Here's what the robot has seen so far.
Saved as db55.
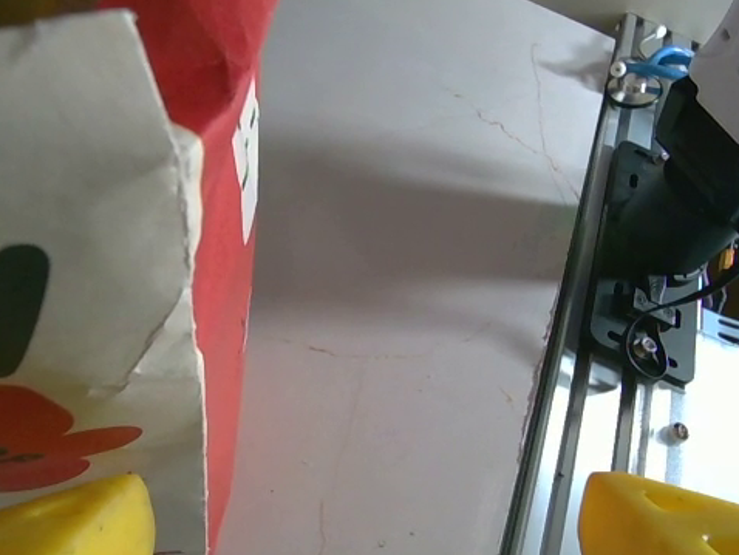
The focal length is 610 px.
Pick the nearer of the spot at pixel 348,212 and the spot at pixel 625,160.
the spot at pixel 348,212
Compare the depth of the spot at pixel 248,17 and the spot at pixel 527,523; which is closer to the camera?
the spot at pixel 248,17
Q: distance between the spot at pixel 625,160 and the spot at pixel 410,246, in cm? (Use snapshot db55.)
20.2 centimeters
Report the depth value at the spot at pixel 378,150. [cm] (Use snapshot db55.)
41.4 centimeters
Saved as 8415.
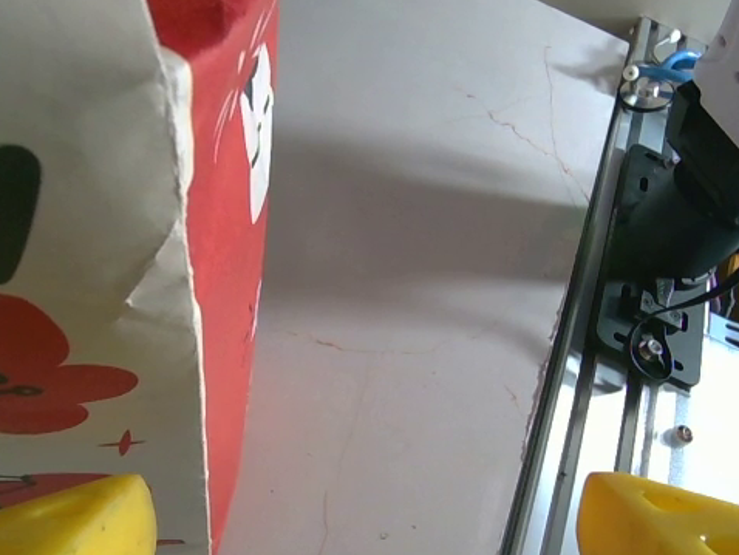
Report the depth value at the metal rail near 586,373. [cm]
35.9 centimeters
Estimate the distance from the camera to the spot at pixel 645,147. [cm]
47.7 centimeters
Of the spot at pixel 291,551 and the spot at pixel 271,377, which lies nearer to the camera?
the spot at pixel 291,551
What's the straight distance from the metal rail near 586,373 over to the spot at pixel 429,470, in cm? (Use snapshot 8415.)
12.0 centimeters
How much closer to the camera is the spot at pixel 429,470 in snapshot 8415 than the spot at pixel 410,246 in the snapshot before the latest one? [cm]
7.4 centimeters
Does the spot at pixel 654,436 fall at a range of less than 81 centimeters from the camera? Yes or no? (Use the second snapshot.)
yes
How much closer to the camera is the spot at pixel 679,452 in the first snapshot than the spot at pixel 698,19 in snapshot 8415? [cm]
25.2 centimeters
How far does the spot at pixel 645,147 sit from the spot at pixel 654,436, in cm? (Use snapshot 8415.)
23.7 centimeters
